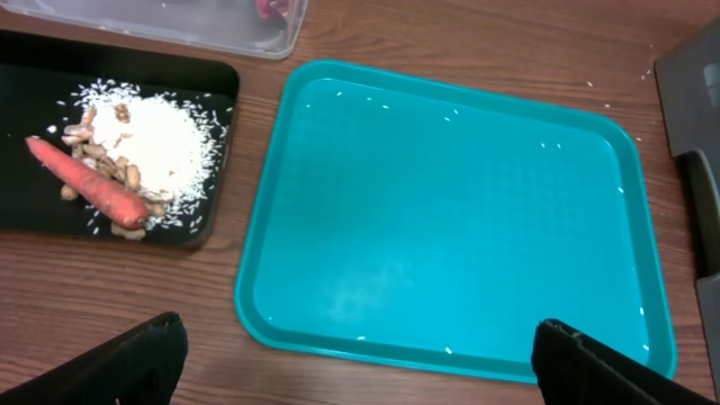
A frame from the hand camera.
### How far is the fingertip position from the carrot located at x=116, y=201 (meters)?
approximately 0.283 metres

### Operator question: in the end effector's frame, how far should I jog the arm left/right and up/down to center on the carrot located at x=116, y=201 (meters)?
left 0.198 metres, down 0.056 metres

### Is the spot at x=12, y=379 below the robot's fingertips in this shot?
yes

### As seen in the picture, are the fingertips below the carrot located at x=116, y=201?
yes

